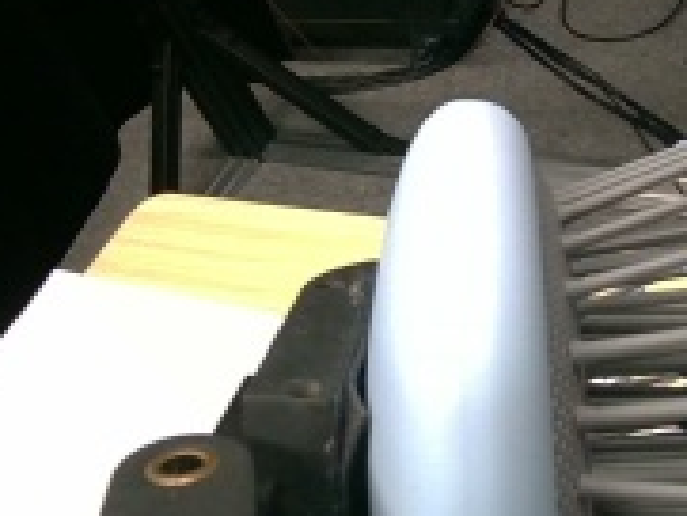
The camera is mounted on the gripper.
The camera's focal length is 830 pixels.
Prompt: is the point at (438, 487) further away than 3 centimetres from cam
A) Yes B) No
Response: A

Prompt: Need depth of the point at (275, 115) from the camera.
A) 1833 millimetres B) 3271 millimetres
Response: A

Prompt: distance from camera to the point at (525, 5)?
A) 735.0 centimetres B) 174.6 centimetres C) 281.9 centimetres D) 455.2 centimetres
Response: B

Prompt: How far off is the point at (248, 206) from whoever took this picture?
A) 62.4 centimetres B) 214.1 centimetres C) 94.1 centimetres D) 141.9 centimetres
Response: A

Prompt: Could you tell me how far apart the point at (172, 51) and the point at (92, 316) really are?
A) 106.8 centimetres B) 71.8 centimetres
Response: A

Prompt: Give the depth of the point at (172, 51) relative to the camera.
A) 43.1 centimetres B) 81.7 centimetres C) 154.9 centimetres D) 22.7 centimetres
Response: C

